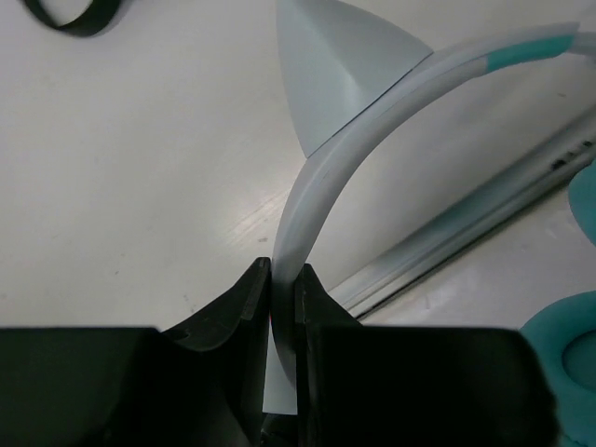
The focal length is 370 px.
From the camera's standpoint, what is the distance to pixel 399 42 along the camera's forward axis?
106 mm

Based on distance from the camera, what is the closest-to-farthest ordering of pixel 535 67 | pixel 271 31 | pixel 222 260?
1. pixel 535 67
2. pixel 271 31
3. pixel 222 260

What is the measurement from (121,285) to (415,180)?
0.349 metres

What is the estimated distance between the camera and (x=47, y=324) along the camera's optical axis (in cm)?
46.8

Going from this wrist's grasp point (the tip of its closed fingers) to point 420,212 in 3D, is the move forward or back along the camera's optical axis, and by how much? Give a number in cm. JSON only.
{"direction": "forward", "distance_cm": 19.2}

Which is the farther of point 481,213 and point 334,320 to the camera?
point 481,213

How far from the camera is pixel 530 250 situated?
0.320 m

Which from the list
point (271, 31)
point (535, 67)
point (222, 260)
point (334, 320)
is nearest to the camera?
point (334, 320)

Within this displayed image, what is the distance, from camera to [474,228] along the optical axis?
0.334 m

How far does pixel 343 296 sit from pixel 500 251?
152 mm

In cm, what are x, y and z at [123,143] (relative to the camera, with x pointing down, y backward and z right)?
(-9.0, -39.6, -19.0)

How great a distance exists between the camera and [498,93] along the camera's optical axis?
30.9 cm

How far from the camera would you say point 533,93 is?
303 mm

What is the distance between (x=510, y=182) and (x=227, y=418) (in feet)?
1.088

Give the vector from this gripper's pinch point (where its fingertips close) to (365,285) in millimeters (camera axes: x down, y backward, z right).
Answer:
(42, -217, 74)

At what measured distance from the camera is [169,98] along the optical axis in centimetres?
37.4

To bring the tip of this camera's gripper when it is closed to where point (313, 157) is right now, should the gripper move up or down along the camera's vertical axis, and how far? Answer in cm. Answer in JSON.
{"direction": "up", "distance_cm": 3.9}

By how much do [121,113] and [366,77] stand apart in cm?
36.4

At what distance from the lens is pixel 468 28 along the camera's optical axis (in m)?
0.305

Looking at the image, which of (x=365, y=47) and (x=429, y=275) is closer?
(x=365, y=47)

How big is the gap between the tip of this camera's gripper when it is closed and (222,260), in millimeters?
257

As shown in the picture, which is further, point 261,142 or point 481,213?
point 261,142

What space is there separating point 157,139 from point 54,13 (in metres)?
0.169

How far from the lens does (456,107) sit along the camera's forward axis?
31.8 centimetres

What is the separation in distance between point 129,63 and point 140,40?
1.02 inches

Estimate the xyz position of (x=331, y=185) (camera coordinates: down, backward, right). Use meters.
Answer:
(-0.013, -0.113, 0.010)

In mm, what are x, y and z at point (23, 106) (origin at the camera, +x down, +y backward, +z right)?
(-138, -416, -316)
